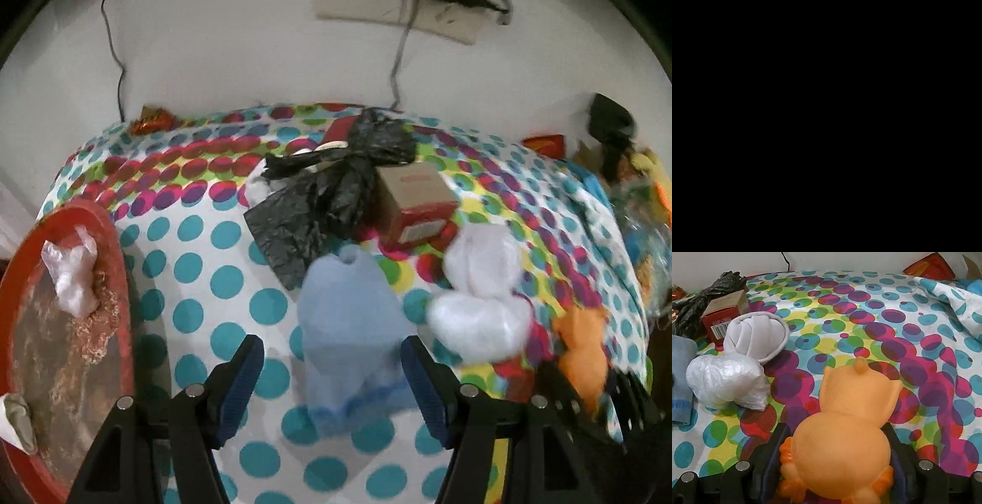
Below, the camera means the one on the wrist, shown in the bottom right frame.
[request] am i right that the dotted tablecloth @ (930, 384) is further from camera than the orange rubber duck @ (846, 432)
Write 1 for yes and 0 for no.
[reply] 1
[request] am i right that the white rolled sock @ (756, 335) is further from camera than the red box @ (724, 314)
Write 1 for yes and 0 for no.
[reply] 0
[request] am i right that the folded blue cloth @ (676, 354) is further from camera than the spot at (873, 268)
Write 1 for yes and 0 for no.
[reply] 0
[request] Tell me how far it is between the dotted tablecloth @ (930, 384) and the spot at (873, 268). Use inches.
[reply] 9.6
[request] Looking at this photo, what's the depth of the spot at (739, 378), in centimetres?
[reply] 12.3
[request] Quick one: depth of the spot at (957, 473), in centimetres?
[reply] 9.6
